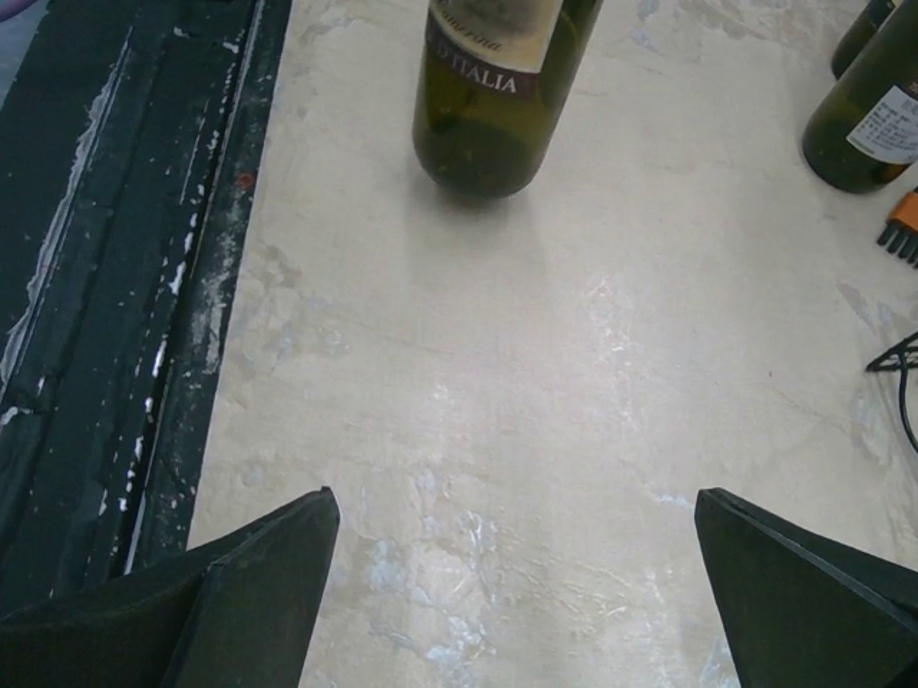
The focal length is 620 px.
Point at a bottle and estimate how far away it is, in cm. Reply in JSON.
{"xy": [504, 43], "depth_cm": 26.3}
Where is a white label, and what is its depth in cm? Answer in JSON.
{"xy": [905, 128], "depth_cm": 37.9}
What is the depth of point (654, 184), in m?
0.410
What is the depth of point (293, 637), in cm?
11.7
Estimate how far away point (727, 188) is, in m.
0.420
